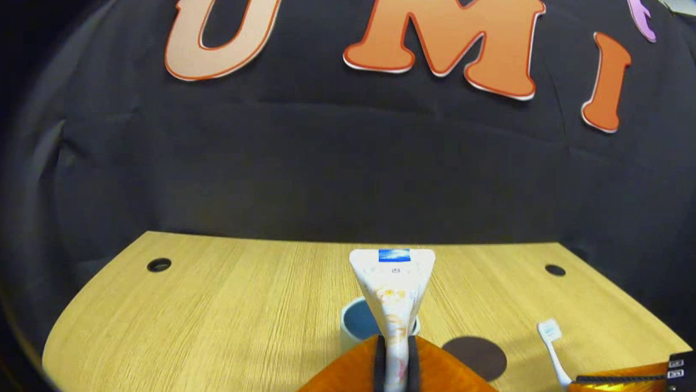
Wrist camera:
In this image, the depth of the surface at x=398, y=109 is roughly 467 millimeters.
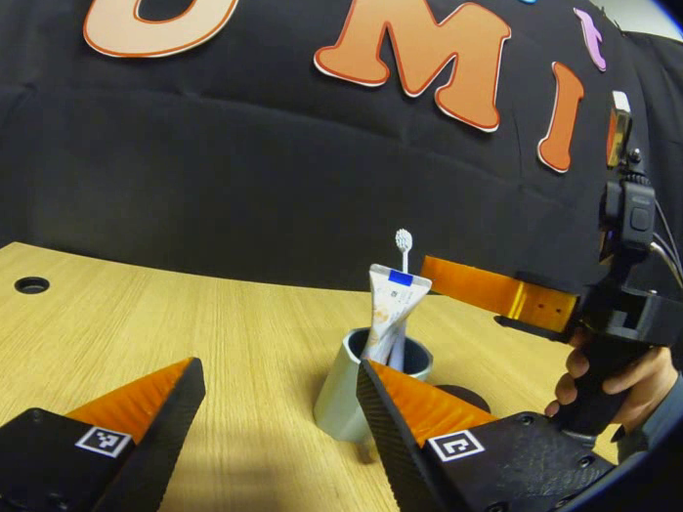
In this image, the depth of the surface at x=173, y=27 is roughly 294 millimeters.
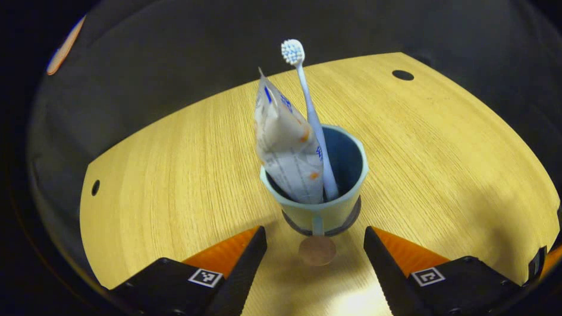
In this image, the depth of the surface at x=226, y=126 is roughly 399 millimeters.
